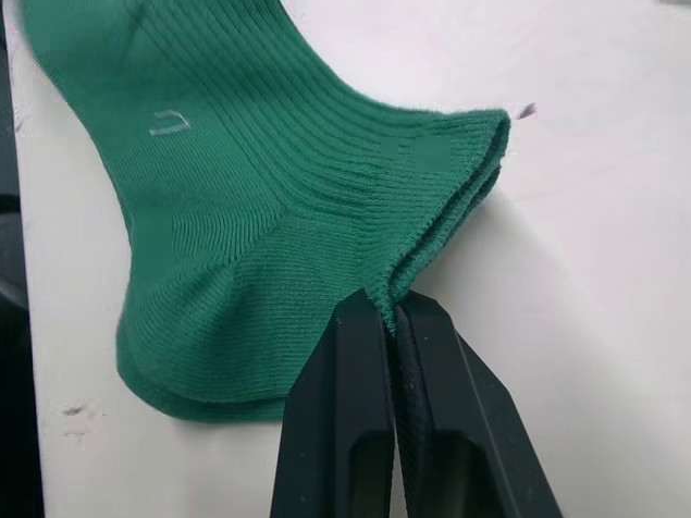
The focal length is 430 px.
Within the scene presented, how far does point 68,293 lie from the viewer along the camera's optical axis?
12.4 cm

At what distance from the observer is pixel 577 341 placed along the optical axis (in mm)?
104

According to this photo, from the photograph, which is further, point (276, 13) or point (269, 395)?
point (276, 13)

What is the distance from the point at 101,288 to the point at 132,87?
7.1 cm

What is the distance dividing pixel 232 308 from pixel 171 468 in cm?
4.1

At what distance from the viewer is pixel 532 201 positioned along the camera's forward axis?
0.12 meters

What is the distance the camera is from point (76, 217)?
0.14 meters

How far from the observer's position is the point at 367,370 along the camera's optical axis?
6.5cm

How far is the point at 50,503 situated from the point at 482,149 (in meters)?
0.14

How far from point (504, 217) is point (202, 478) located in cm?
10.0

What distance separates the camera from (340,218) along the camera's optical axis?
113mm

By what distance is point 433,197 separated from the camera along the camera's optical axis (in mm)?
96

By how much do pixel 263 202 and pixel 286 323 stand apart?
3.7 cm

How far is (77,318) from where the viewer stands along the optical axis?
0.12 metres

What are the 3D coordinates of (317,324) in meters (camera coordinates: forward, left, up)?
(0.103, 0.007, -0.016)

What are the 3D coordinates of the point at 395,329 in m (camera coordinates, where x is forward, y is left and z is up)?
(0.077, -0.009, -0.013)

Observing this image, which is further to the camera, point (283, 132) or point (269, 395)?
point (283, 132)

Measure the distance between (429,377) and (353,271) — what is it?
0.148ft

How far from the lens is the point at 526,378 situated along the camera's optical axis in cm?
10.1

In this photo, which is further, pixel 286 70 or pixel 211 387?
pixel 286 70

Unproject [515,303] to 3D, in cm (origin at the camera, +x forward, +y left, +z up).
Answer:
(10.7, -4.3, -1.1)
